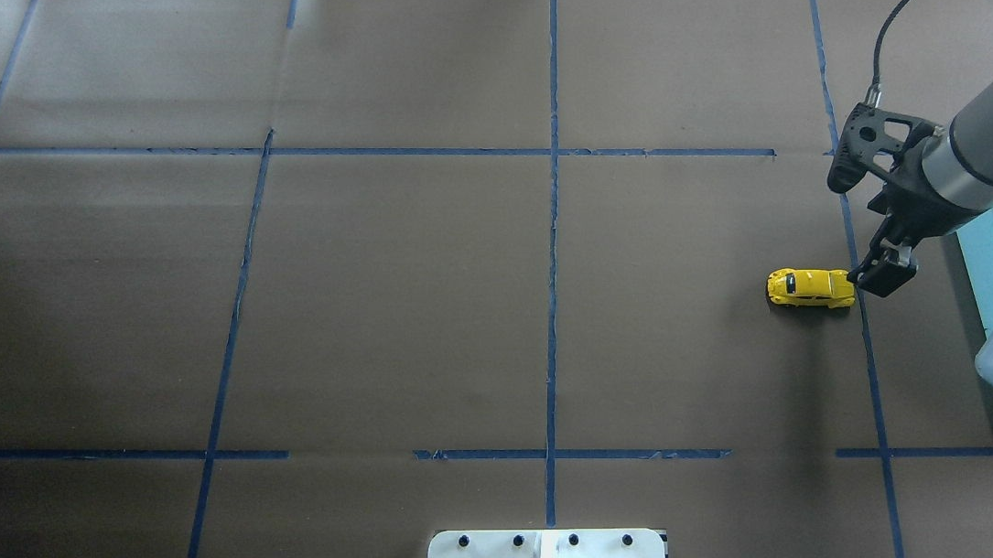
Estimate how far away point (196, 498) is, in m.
0.735
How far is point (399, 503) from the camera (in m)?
0.737
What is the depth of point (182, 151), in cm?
89.4
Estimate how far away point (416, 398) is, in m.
0.778
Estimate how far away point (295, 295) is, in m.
0.822
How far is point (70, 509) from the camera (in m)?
0.731
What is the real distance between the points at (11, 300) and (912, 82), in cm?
125.8
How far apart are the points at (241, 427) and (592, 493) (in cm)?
42.4
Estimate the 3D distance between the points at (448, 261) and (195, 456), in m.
0.371
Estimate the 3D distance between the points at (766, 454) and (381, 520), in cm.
45.4
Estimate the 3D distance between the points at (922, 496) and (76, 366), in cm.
102.9
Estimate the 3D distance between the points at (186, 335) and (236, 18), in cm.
48.7
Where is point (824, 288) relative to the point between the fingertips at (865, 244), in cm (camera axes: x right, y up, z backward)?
-0.6, -5.7, -9.7
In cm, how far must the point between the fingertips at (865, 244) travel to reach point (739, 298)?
18.0
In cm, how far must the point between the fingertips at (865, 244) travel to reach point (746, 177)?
22.6
